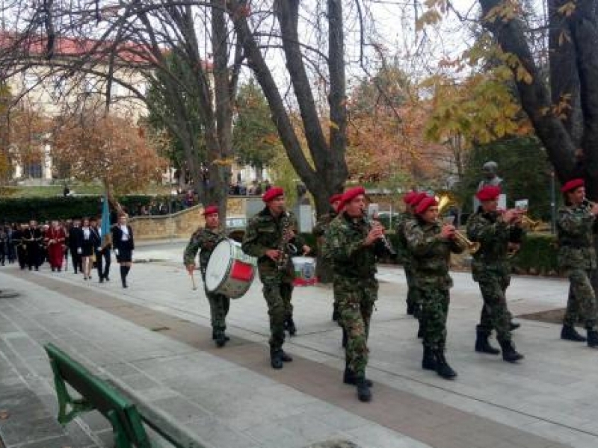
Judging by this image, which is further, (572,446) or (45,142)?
(45,142)

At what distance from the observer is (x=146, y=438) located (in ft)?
11.7

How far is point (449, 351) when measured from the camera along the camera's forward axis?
775cm

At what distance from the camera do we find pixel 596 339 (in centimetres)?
773

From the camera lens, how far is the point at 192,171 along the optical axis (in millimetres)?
18406

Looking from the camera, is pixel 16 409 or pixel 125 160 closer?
pixel 16 409

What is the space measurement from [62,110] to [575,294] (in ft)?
37.6

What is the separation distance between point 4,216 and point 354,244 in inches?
1405

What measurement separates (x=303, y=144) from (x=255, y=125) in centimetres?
1029

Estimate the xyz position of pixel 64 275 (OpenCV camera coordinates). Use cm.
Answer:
(-688, 152, 1991)

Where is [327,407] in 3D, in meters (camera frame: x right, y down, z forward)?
(0.24, 1.58, 5.84)

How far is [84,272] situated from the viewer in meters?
18.5

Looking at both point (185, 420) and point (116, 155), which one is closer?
point (185, 420)

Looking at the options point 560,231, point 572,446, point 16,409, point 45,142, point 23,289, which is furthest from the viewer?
point 45,142

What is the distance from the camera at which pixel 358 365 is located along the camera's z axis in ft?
20.0

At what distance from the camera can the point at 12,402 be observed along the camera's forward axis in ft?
20.4

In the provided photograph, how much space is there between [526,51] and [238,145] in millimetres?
26426

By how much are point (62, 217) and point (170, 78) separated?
78.5 ft

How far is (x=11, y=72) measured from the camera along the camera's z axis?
11938 millimetres

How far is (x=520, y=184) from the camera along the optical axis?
21078 millimetres

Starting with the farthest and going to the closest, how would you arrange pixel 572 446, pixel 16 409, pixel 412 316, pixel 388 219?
1. pixel 388 219
2. pixel 412 316
3. pixel 16 409
4. pixel 572 446

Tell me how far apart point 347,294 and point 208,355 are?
253cm

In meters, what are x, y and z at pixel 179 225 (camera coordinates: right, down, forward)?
(-6.58, 0.06, 37.47)
